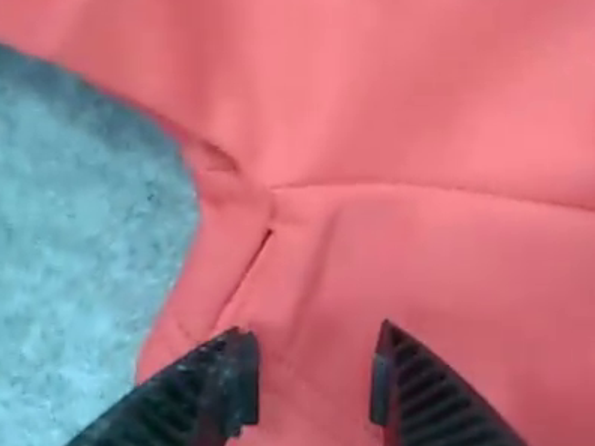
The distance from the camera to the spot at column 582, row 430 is 136 mm.
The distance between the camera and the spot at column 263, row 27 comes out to 119 mm.
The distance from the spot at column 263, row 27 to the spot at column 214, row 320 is 54 mm.
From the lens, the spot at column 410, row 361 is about 117 mm away.
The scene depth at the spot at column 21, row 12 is 114 mm.
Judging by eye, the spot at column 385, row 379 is 117 mm from the camera.
